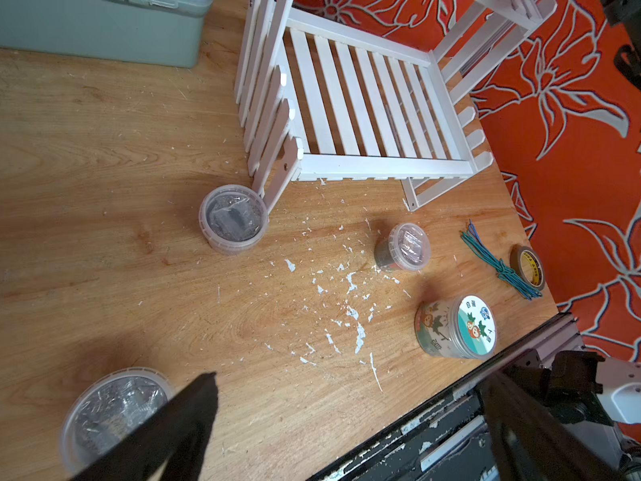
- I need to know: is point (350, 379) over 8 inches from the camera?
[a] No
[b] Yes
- b
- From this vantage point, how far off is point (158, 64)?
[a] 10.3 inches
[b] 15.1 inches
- b
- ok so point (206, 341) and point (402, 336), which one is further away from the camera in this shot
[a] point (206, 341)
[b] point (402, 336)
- b
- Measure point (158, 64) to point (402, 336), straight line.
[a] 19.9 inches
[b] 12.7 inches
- a
